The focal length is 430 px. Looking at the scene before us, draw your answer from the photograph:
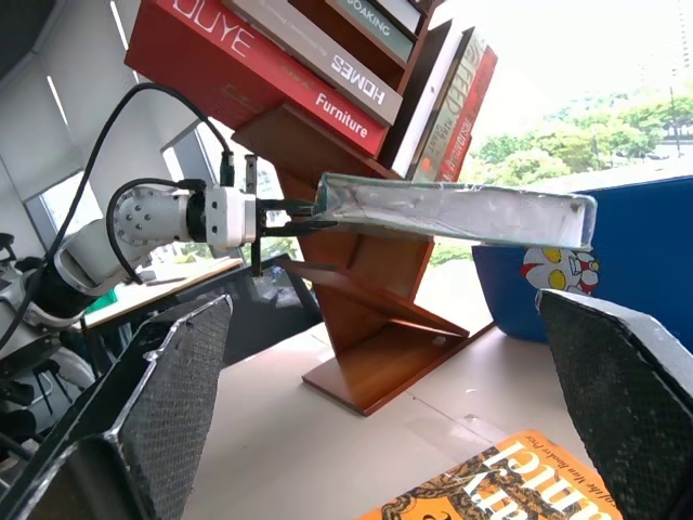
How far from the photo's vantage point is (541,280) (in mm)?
420

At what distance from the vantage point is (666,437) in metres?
0.060

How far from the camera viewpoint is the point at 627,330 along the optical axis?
2.78 inches

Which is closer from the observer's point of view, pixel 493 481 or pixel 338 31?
pixel 493 481

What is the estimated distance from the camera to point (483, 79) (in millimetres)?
506

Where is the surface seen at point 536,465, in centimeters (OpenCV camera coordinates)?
(13.0, 13.7, 28.1)

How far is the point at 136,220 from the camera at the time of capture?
378mm

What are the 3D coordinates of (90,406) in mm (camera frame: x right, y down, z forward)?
(-35, 20, 59)

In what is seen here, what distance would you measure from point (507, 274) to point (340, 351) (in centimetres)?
24.9

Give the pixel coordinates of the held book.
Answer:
[455, 211]

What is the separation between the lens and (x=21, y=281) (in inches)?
16.39

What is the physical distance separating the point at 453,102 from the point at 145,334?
0.474 meters

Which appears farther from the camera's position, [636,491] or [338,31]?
[338,31]

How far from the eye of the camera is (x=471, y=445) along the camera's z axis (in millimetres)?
346

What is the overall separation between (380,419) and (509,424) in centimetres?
12.2

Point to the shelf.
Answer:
(368, 358)

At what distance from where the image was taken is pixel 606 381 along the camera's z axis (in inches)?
2.94

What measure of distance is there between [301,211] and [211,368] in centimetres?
33.0

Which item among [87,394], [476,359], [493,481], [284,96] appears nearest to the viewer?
[87,394]
